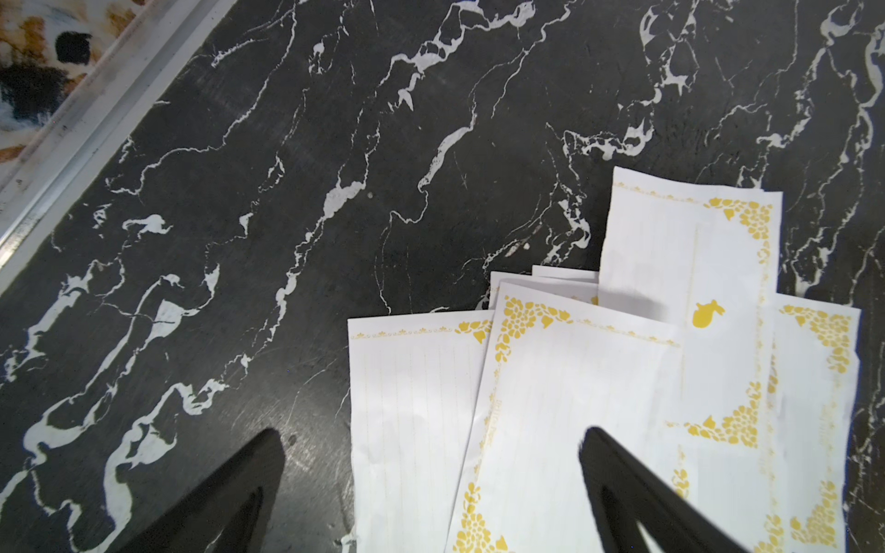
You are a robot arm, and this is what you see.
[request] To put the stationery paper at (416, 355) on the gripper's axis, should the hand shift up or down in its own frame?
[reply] down
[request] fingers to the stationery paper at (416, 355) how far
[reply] 8.0 cm
